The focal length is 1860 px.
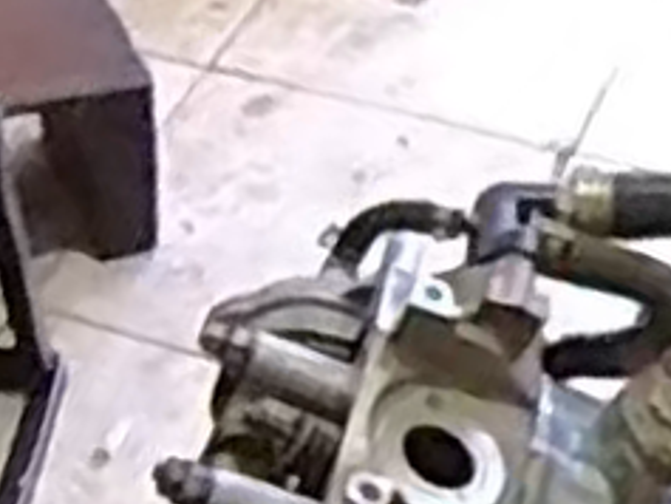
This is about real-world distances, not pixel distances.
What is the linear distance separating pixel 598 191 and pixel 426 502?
145 mm

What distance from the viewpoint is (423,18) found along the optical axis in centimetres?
164.5

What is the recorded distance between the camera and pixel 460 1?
166.3 cm

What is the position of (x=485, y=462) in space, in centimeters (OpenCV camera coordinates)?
(4.8, 6.8, 60.4)

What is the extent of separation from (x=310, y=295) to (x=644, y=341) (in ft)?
0.395

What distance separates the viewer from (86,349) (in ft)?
4.287

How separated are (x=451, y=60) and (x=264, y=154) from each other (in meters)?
0.198

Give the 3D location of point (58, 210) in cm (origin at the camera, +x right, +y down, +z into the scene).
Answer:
(-20.6, -3.1, 137.9)

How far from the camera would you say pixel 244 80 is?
1.580 m

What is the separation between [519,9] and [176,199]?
0.395 meters

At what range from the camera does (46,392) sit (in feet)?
4.077

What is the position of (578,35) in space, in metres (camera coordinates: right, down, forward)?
(0.205, -0.183, 1.605)

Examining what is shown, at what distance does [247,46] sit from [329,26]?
75mm

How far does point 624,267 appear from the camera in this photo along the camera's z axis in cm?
66.1

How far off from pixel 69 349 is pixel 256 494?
0.739 meters

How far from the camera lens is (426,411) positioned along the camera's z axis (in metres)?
0.615

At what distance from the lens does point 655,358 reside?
671mm

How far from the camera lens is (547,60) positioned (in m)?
1.577
